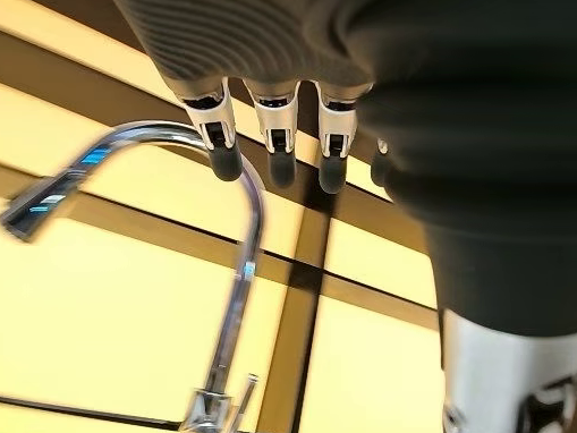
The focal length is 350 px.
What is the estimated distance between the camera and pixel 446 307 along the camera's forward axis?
8.4 cm

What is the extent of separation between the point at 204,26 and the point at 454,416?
11.3 cm

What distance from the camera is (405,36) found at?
0.059 meters

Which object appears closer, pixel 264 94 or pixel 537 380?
pixel 537 380

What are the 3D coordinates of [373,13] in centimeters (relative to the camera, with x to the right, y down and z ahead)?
(1.4, -3.2, 6.0)

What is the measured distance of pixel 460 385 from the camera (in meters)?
0.085

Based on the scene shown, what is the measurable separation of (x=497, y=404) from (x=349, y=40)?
0.087 m

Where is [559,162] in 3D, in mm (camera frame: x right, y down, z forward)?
(45, -9, 58)

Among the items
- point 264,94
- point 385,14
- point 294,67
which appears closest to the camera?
point 385,14

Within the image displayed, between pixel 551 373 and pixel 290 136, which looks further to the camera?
pixel 290 136

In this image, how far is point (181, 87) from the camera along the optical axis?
0.111 metres

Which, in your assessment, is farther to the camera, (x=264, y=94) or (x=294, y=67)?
(x=264, y=94)

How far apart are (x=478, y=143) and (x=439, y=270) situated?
32mm

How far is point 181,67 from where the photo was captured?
9.9 cm

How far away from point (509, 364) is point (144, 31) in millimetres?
114

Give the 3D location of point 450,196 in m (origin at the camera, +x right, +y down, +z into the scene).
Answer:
(0.031, -0.004, 0.067)

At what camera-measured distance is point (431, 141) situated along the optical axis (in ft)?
0.212

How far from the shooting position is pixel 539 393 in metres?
0.076

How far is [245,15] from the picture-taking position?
7.8 cm

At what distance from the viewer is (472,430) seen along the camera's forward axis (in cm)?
8.5

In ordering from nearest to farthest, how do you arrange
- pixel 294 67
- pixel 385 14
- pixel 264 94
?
1. pixel 385 14
2. pixel 294 67
3. pixel 264 94

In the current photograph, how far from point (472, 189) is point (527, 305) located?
0.028 m

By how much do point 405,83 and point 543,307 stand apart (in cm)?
5.3
